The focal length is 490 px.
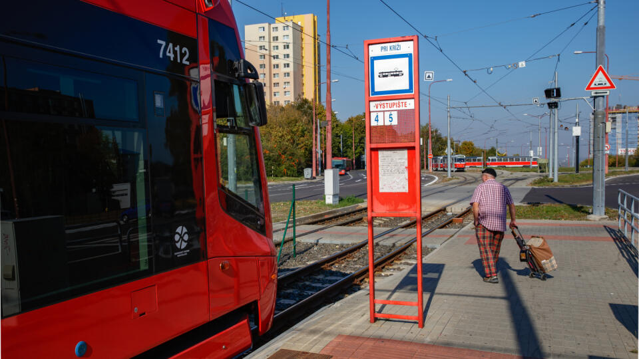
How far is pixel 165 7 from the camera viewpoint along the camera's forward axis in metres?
3.69

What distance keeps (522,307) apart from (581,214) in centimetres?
1193

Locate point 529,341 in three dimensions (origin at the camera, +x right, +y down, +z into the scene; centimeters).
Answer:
(209, 161, 484)

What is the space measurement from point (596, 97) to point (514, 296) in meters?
10.6

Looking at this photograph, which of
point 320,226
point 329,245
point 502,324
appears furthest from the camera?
point 320,226

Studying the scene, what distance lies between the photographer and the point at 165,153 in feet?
11.9

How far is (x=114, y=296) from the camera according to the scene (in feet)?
10.2

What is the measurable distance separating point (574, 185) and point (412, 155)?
32699mm

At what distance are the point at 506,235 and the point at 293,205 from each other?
5874 mm

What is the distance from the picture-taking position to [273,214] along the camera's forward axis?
18.3 m

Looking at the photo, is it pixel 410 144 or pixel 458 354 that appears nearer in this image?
pixel 458 354

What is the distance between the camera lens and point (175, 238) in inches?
144

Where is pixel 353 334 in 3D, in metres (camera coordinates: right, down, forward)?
(0.36, 1.67, 5.23)

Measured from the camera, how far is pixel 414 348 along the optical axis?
475 cm

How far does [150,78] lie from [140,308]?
163 centimetres

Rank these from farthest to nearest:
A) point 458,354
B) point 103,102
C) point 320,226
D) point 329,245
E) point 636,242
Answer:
1. point 320,226
2. point 329,245
3. point 636,242
4. point 458,354
5. point 103,102

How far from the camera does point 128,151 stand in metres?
3.34

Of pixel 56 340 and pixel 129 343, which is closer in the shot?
pixel 56 340

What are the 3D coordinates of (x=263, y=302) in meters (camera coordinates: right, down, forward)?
(-0.55, 1.21, 4.78)

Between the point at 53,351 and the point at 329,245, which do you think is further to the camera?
the point at 329,245

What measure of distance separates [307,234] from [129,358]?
10.4 m

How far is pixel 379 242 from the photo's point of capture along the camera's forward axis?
12375 mm

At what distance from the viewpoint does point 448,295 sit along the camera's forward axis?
268 inches
